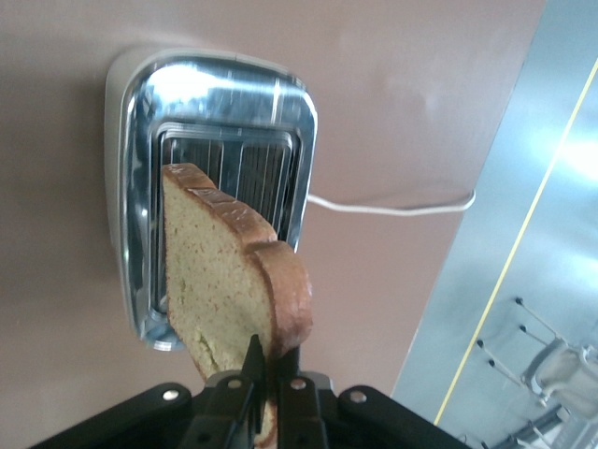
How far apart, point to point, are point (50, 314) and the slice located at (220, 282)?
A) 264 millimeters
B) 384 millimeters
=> B
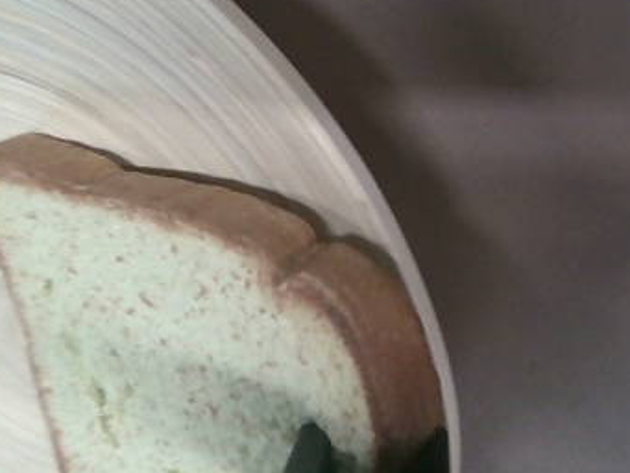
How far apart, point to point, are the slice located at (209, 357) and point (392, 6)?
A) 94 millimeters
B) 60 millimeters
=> A
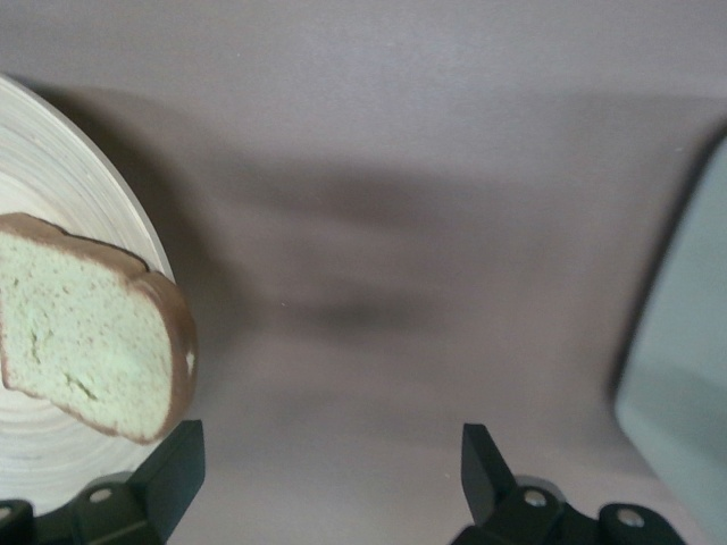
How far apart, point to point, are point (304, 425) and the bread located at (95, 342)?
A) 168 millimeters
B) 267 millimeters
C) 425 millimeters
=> A
